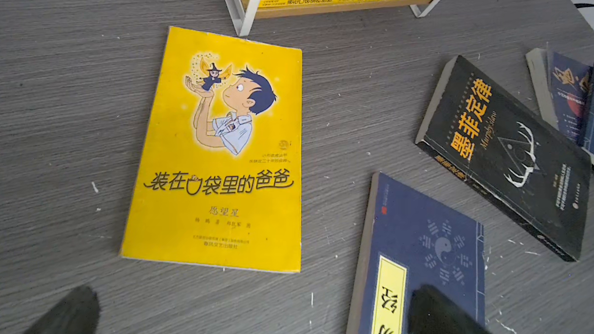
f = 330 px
Question: An arrow drawn on the photo from the navy book at (424, 244) to the yellow book at (217, 154) points which way horizontally, left or right?
Answer: Left.

Question: Which way, right or left, would the black book at (505, 154) travel in the picture if someone kicked it straight at the yellow book at (217, 154)?
Answer: Left.

Question: Using screen coordinates where y increases downward, is the dy needed to move a cursor from the navy book at (424, 244) to the black book at (505, 154) positive or negative?
Answer: Negative.

